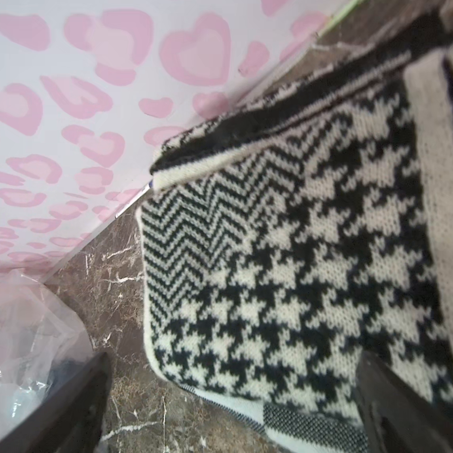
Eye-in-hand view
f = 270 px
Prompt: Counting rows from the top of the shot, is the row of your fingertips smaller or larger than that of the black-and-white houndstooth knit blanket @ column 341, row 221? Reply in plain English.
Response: The row number is larger for the fingertips.

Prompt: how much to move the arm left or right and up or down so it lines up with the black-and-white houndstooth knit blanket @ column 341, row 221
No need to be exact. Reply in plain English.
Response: 0.05 meters right and 0.03 meters up to line up with the black-and-white houndstooth knit blanket @ column 341, row 221.

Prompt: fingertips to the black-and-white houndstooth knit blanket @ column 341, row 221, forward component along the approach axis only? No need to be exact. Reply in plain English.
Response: 0.06 meters along the approach axis.

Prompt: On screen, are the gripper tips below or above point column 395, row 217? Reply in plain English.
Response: The gripper tips appear below point column 395, row 217 in the image.

